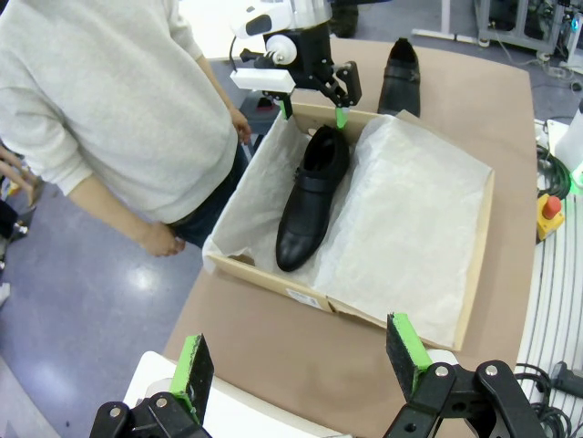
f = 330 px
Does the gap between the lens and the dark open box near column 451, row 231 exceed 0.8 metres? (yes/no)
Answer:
not in frame
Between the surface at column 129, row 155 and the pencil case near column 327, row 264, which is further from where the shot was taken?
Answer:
not in this picture
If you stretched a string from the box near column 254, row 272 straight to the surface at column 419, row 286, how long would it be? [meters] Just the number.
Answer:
0.246
